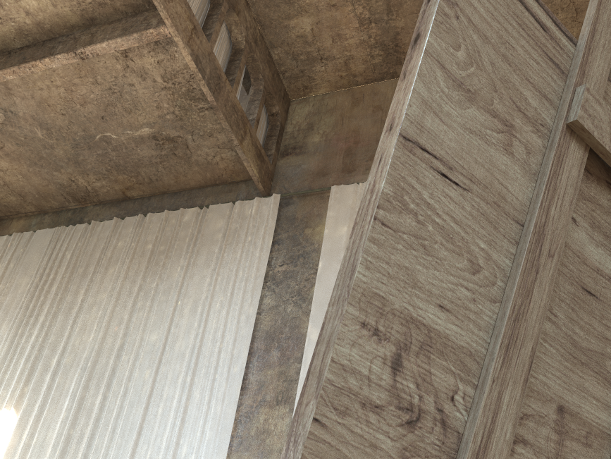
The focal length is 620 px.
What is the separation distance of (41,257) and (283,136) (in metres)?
5.56

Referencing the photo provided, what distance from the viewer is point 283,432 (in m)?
8.54

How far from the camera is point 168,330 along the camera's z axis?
1032 cm

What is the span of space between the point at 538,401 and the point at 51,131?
12.8 m

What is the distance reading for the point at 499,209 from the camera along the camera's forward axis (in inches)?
21.9

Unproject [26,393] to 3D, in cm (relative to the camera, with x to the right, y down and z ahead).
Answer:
(-492, 286, 1059)

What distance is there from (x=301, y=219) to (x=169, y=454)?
4.67 m

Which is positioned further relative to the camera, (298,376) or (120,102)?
(120,102)

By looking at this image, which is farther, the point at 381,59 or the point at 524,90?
the point at 381,59

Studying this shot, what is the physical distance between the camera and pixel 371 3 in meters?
11.8

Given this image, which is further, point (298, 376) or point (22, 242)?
point (22, 242)

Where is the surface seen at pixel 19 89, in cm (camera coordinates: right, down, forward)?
(-507, -245, 1148)

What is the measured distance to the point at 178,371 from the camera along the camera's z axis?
9715mm

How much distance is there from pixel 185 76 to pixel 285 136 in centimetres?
275

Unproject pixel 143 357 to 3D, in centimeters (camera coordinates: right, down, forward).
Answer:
(-270, 211, 1011)

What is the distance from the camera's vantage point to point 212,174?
12456mm

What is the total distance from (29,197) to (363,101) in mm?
7502

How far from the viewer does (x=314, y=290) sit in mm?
9858

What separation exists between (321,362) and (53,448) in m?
10.5

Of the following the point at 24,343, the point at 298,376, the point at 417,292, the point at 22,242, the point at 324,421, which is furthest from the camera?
the point at 22,242

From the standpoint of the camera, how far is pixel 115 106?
1148cm

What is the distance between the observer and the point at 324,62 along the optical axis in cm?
1284

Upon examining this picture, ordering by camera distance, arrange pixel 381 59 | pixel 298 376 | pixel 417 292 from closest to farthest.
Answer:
pixel 417 292
pixel 298 376
pixel 381 59
